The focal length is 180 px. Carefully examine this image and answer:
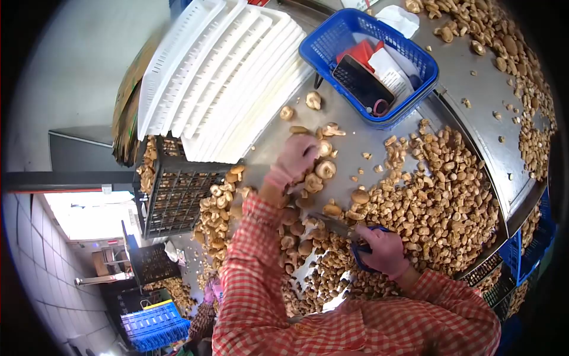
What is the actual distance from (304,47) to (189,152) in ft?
1.380

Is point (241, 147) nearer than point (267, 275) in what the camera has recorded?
No

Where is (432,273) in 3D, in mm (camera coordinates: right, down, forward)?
(292, 192, 227)

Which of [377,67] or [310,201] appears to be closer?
[377,67]

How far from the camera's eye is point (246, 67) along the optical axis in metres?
0.347

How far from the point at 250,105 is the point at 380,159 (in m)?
0.345

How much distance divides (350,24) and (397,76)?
0.171m

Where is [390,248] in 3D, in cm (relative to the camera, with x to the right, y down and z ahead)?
(20.5, 14.1, 28.9)

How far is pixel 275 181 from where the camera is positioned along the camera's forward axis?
0.389m

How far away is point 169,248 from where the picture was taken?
1.023 m

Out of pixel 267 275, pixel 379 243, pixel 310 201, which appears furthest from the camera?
pixel 310 201

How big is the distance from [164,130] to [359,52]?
0.511 meters

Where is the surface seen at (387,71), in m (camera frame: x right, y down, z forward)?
(0.222, -0.226, 0.299)

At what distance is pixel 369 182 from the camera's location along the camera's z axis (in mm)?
397

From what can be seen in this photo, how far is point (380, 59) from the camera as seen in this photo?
0.944ft

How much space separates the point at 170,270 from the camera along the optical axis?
1015mm

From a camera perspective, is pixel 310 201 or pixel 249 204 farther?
pixel 310 201

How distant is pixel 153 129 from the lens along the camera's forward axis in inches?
14.30

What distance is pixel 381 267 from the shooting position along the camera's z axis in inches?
11.91

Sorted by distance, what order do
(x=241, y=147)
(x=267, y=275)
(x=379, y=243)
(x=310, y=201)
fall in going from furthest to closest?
(x=241, y=147), (x=310, y=201), (x=267, y=275), (x=379, y=243)

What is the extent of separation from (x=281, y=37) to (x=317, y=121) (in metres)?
0.247

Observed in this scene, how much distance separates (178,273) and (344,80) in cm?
150.8

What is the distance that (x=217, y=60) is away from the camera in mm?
313
